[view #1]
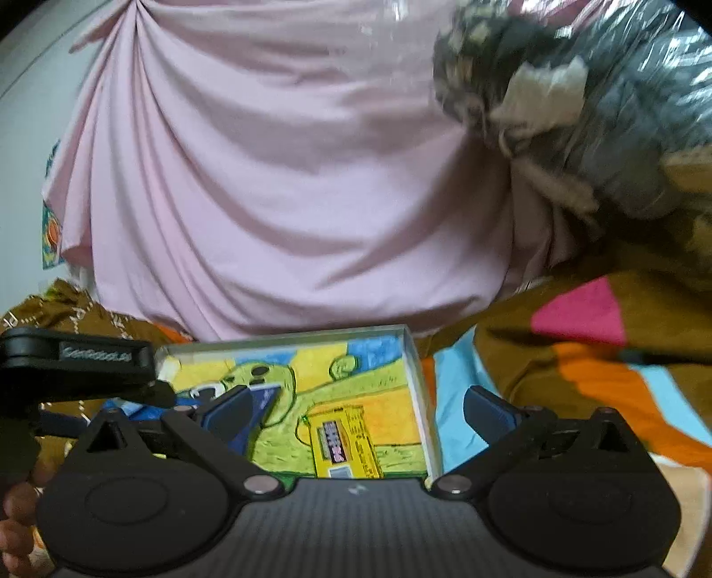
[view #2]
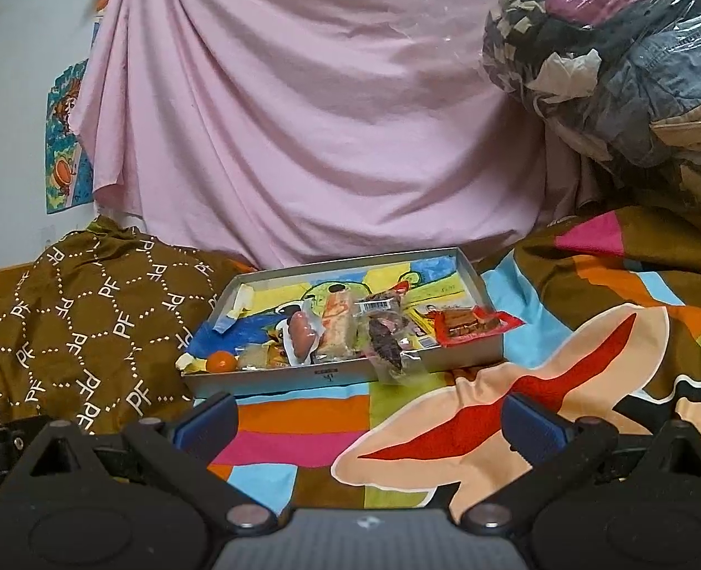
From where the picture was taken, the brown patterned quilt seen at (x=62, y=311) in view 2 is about 46.4 centimeters away.
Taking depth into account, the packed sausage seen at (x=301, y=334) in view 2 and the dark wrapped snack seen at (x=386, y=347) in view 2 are 9.6 centimeters apart.
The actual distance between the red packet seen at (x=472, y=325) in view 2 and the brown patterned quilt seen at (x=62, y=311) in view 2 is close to 52.7 centimeters.
